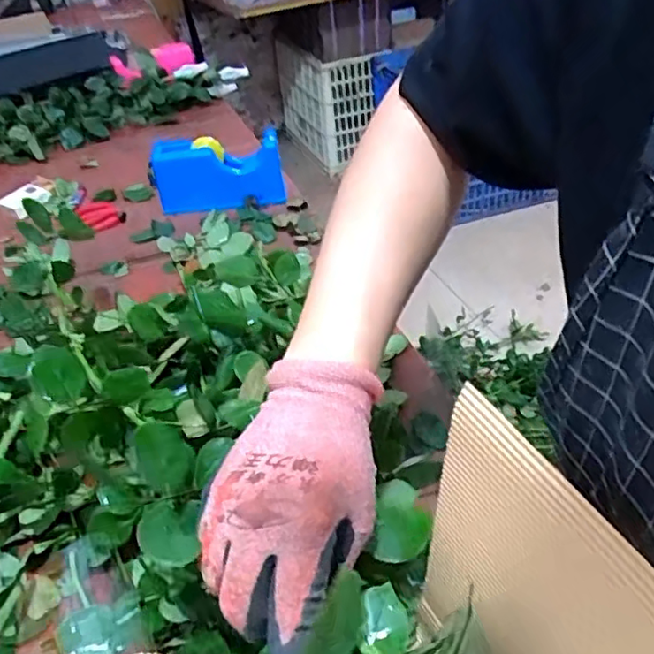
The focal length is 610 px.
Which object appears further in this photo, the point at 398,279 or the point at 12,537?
the point at 12,537

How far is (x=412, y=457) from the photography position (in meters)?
0.563

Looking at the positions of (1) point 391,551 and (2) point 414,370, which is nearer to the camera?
(1) point 391,551

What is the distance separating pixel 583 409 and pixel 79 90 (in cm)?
165.8

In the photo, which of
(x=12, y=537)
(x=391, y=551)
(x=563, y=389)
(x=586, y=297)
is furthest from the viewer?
(x=12, y=537)

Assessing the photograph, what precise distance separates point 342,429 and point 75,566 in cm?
31.1

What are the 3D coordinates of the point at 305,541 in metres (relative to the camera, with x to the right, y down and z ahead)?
(-0.010, 0.096, 0.273)

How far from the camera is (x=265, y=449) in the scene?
1.003ft

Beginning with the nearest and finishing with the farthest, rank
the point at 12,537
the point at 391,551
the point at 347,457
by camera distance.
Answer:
the point at 347,457 → the point at 391,551 → the point at 12,537

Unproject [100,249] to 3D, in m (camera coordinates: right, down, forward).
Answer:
(-0.340, -0.116, 0.918)

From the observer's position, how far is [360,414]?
1.058 feet

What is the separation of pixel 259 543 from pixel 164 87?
1.554 meters

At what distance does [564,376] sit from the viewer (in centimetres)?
26.1

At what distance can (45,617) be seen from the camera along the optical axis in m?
0.471

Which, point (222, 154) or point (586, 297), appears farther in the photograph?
point (222, 154)

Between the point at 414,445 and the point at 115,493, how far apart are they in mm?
265

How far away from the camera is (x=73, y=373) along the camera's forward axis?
0.436m

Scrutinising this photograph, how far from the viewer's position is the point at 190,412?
0.461 m

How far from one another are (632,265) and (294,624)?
0.658ft

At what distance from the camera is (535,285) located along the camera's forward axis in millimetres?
2342

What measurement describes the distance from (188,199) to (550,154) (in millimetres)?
843

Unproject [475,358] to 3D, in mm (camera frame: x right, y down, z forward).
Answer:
(442, 94, 1826)

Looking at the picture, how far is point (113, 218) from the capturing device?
102.8 cm
